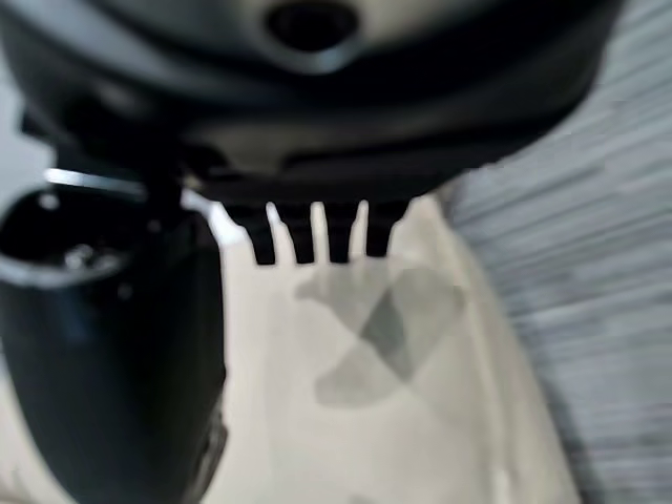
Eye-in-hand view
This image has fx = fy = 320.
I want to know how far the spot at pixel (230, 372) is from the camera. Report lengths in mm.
The camera is separated from the spot at pixel (230, 372) by 207 millimeters.

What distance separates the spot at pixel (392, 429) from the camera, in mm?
The distance between the lens and the spot at pixel (392, 429) is 161 millimeters.

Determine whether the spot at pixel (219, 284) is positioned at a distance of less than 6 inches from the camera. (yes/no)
yes

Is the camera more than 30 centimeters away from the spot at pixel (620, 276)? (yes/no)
yes

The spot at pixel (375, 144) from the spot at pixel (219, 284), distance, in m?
The distance separating the spot at pixel (375, 144) and the spot at pixel (219, 284) is roughly 0.052 meters.

